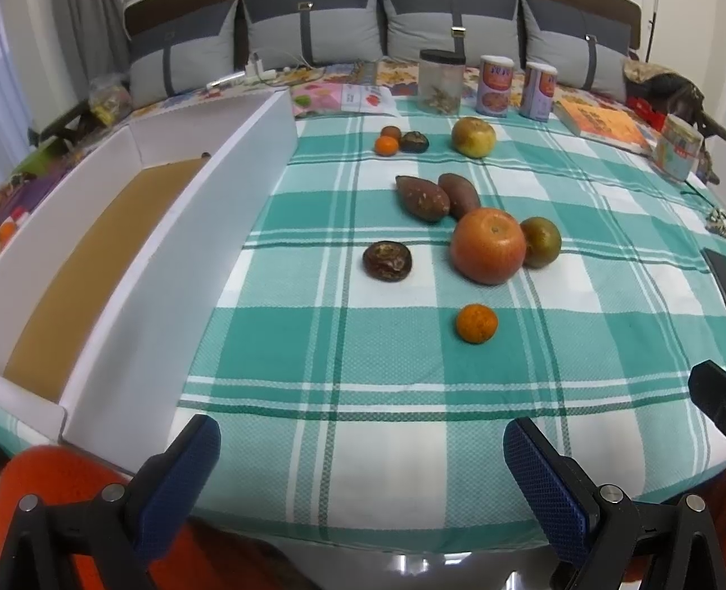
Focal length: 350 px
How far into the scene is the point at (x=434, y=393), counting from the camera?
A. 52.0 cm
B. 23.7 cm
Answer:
B
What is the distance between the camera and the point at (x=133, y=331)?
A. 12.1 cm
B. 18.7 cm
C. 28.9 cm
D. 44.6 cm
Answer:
B
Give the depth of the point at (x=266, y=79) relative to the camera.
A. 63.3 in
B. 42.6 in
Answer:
B
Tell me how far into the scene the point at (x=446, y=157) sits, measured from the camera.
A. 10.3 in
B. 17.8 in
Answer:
B
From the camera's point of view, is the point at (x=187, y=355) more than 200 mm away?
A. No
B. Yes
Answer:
B
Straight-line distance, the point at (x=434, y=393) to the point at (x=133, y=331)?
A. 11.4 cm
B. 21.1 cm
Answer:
B
